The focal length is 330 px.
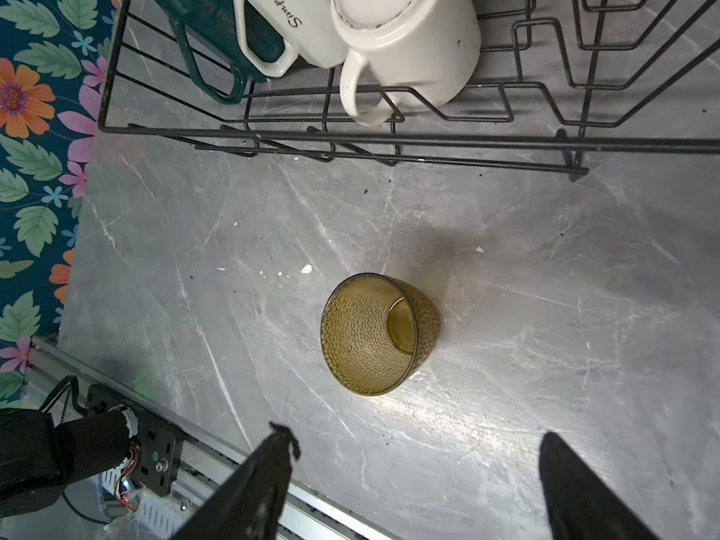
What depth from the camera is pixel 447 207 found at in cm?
27.0

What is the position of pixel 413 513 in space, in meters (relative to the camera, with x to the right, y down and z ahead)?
(0.045, 0.186, 0.270)

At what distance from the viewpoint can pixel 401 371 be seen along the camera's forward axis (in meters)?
0.248

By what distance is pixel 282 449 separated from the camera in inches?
3.79

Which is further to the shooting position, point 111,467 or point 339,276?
point 111,467

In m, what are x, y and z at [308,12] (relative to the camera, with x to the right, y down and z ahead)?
(-0.038, -0.187, 0.258)

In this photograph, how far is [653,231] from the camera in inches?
7.53

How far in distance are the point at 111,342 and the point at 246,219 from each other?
293 mm

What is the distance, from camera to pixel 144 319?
48.9 centimetres

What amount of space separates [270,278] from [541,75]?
0.311 meters

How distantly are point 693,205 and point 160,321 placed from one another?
558 mm

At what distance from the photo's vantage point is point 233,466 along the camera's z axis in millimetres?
381

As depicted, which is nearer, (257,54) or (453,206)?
(453,206)

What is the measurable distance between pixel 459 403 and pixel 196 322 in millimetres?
328

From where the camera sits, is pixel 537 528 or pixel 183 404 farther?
pixel 183 404

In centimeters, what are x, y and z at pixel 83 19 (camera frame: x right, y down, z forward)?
(-46.8, -40.4, 63.8)

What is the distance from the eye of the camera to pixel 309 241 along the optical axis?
34.7cm

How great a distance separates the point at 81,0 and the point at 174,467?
0.726 metres

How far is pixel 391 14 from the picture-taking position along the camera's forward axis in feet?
0.608

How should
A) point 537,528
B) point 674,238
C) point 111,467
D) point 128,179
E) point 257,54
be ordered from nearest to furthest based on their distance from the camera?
1. point 674,238
2. point 537,528
3. point 257,54
4. point 111,467
5. point 128,179

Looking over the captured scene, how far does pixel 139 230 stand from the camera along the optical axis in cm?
51.3

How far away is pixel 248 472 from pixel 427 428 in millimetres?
219

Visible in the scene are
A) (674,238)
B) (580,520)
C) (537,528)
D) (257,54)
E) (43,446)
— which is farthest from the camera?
(43,446)
